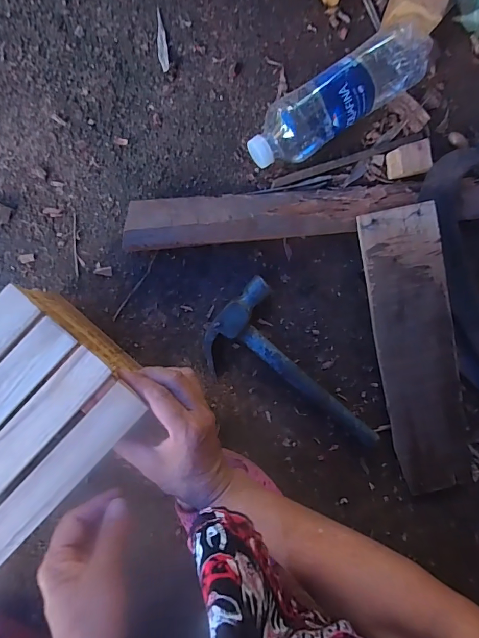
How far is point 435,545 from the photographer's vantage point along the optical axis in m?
0.50

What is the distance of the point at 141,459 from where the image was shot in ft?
1.15

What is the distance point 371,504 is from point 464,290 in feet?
0.92

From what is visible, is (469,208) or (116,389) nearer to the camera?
(116,389)

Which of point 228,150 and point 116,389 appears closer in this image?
point 116,389

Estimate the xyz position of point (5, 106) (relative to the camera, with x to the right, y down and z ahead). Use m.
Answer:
(-0.252, -0.229, 0.430)

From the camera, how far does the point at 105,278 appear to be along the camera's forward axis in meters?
0.44

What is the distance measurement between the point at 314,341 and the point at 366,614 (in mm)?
260

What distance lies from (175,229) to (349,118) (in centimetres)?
21.6

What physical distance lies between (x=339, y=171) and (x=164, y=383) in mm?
311

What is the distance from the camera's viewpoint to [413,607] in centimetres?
28.7

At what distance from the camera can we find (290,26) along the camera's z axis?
1.479ft

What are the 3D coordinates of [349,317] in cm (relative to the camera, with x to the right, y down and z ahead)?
(13.1, -0.2, 47.5)

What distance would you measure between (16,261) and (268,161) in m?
0.29

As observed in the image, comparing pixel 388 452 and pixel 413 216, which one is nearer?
pixel 413 216

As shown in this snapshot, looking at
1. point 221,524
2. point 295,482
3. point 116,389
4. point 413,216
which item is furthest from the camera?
point 295,482

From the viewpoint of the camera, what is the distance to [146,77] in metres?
0.44

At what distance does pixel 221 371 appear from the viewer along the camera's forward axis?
0.46m

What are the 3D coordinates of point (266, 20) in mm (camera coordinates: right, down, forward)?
(30, -336, 448)

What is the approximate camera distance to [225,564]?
0.752 feet

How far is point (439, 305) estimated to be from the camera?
0.45m

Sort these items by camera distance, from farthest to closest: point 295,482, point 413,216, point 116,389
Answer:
point 295,482, point 413,216, point 116,389

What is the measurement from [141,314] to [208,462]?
0.606 ft
